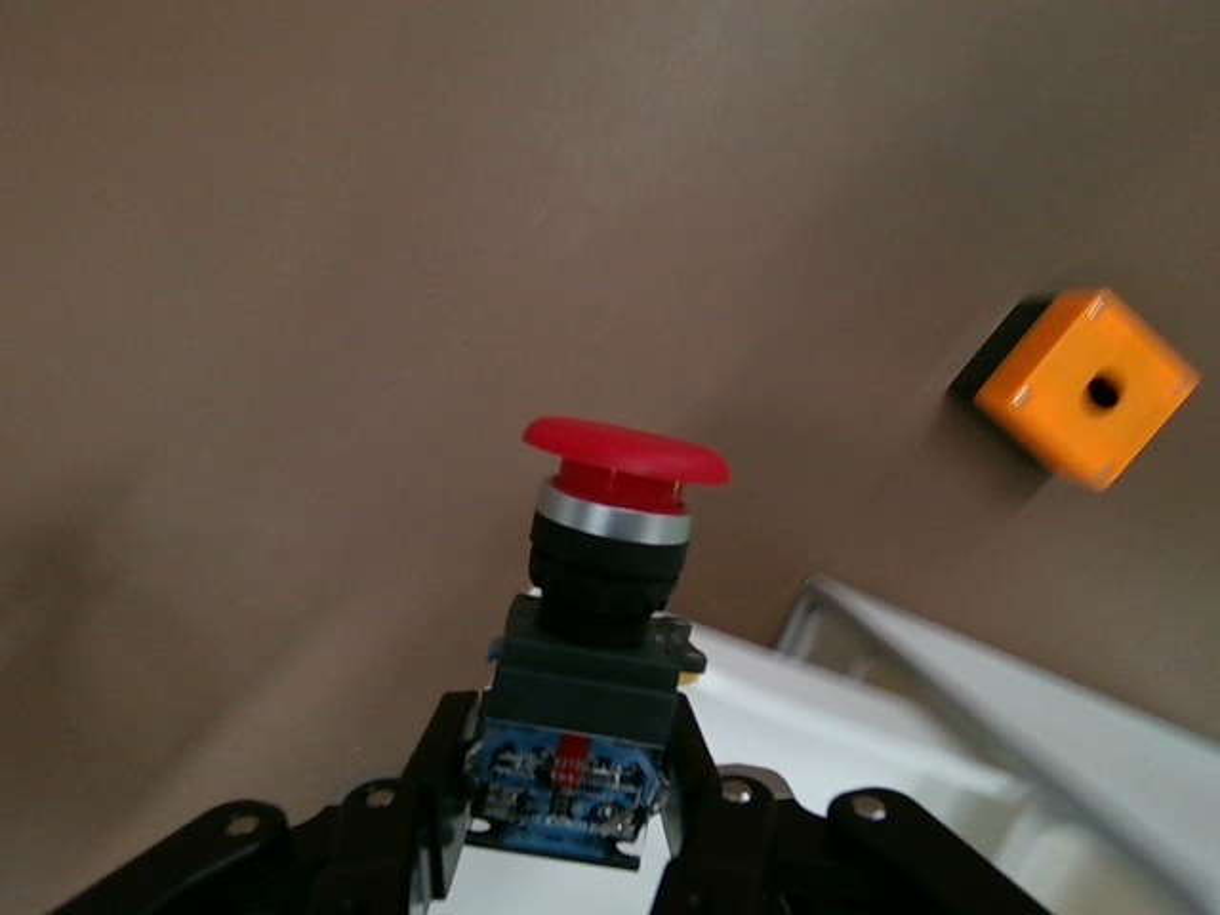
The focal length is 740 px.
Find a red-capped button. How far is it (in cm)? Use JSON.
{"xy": [616, 466], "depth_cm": 12.2}
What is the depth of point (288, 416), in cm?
41.0
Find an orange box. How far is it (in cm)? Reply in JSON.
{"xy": [1091, 382], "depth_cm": 38.4}
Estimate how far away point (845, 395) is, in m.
0.433
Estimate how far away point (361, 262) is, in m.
0.399
